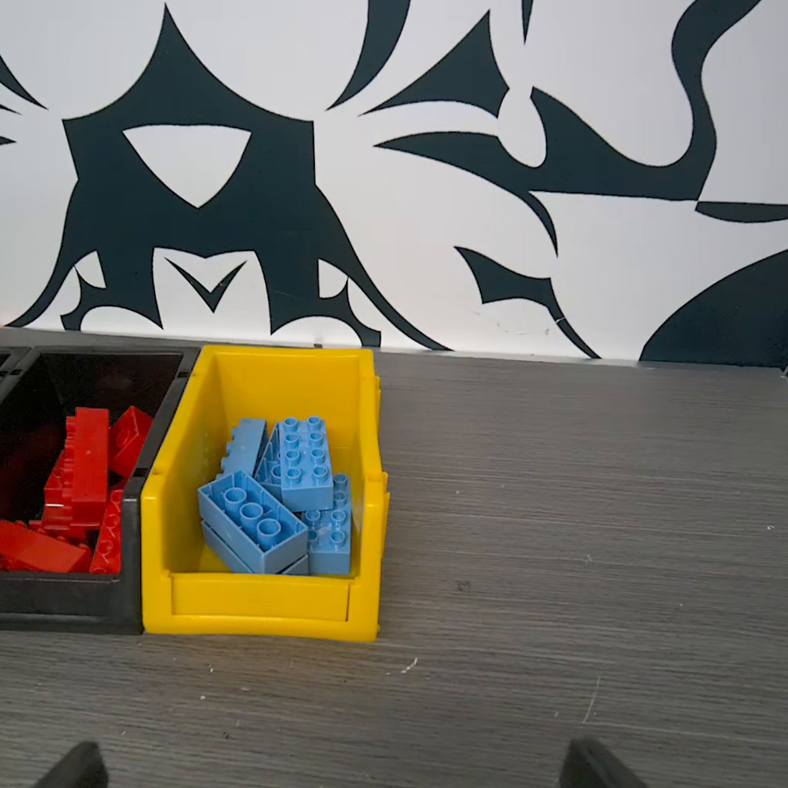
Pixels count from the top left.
If the robot was trying to centre the red lego at pixel (119, 437), did its aim overshoot to the left?
no

In the camera image, is it false that the red lego at pixel (119, 437) isn't on the blue brick at pixel (255, 525)'s right?
no

If this photo were printed as a transparency, would the yellow container at pixel (244, 382) appear on the right or left when viewed face-up?
left

True or false: the blue brick at pixel (255, 525) is not smaller than the yellow container at pixel (244, 382) in real life?
false

Would recording the width of the yellow container at pixel (244, 382) in place of the width of the blue brick at pixel (255, 525) underestimate or overestimate the true width of the blue brick at pixel (255, 525)?
overestimate

Because of the blue brick at pixel (255, 525), which side of the frame is the risky lane, right or left?
left

